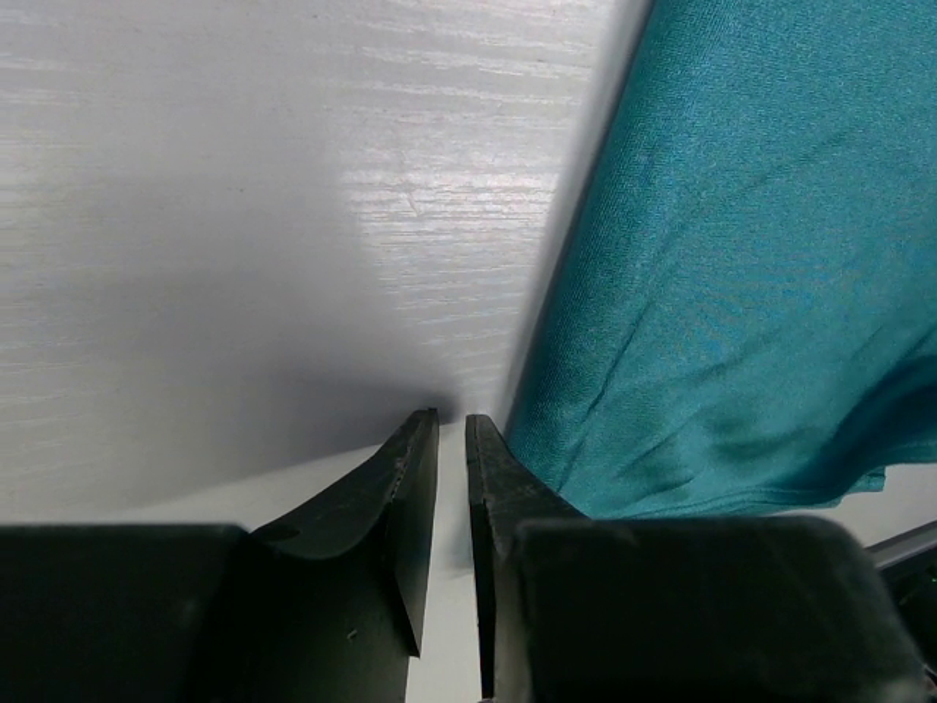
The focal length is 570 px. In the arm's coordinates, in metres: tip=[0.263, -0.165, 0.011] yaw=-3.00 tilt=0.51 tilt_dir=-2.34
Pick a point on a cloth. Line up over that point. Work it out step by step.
Cloth: at (734, 359)
Spot straight below the gripper: (443, 412)
Error right in the picture: about 0.104 m
Error up in the picture: about -0.011 m (measured parallel to the ground, though from here the point appears above the landing spot)
Picture right, in the arm's axes = (cos(yaw), sin(yaw)) = (cos(-3.00), sin(-3.00)) = (-0.990, -0.141)
Picture up, in the arm's axes = (-sin(yaw), cos(yaw)) = (0.141, -0.990)
Move = error right * picture right + error up * picture up = 0.104 * (-0.990, -0.141) + (-0.011) * (0.141, -0.990) = (-0.105, -0.004) m
Target = tip + move = (0.263, -0.165) + (-0.105, -0.004) = (0.158, -0.169) m
Length of the move = sqrt((-0.105)^2 + (-0.004)^2) = 0.105 m
Lined up before the move (within 0.02 m)? 0.105 >= 0.02, so no
